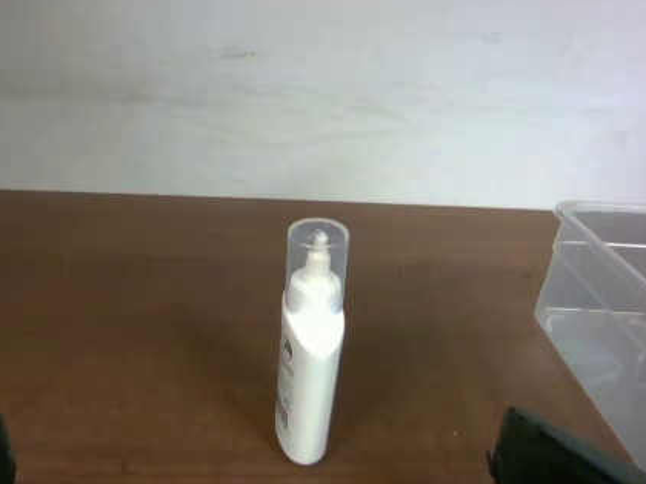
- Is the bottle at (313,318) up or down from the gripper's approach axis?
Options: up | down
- down
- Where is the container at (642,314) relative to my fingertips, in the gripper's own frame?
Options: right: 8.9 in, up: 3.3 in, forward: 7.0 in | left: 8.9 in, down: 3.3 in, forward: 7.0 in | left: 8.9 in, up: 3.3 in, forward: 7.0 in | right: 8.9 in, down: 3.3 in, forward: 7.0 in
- right: 8.9 in, down: 3.3 in, forward: 7.0 in
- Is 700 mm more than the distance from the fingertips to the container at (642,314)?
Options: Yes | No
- Yes
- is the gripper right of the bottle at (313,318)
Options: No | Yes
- No
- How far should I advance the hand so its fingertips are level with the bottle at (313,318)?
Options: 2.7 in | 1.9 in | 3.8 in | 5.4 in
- 5.4 in
